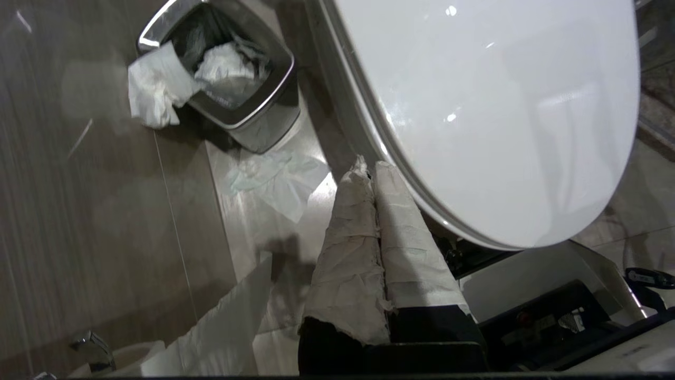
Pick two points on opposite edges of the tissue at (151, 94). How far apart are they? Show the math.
True size ≈ 10.6 cm
Endpoints: (130, 110), (186, 70)
Apparent size = sqrt((186 - 130)^2 + (110 - 70)^2) = 69 px
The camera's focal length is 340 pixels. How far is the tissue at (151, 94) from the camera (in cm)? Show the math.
Depth = focal length * true size / apparent size = 340 * 10.6 / 69 = 52.2 cm
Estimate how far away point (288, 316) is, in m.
0.862
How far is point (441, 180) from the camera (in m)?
0.422
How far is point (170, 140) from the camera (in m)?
0.661
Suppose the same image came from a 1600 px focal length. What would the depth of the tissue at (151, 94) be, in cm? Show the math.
Depth = focal length * true size / apparent size = 1600 * 10.6 / 69 = 245.8 cm
